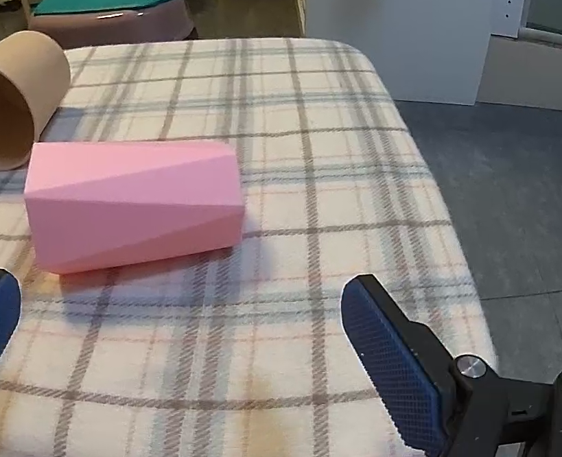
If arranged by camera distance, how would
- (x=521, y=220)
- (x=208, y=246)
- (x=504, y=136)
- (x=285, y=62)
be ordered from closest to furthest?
1. (x=208, y=246)
2. (x=285, y=62)
3. (x=521, y=220)
4. (x=504, y=136)

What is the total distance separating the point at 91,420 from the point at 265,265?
0.110 meters

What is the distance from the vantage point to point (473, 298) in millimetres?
202

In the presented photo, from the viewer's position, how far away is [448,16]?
3.567 feet

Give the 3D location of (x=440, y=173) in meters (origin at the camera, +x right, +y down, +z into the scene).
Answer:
(0.431, -0.128, 1.075)

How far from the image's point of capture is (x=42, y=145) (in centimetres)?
17.2

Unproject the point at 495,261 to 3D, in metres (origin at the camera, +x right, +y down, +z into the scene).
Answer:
(0.495, 0.093, 0.881)

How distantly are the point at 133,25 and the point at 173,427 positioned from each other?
68.3 centimetres

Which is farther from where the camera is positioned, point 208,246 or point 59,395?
point 208,246

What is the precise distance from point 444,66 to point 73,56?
1167mm

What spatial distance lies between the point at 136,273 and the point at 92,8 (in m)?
0.665

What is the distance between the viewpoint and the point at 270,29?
5.764 feet

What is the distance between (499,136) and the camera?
1.218 metres

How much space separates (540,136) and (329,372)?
1411mm

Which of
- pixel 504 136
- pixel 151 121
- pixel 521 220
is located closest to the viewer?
pixel 151 121

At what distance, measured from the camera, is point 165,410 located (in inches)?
6.18

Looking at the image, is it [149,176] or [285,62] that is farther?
[285,62]

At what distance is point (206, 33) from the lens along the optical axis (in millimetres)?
1714

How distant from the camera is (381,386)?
0.312 feet

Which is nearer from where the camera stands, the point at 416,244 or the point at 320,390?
the point at 320,390

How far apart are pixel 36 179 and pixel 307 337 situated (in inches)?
5.38

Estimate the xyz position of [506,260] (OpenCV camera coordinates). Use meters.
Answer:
(0.529, 0.093, 0.885)

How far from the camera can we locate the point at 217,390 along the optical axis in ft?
0.541
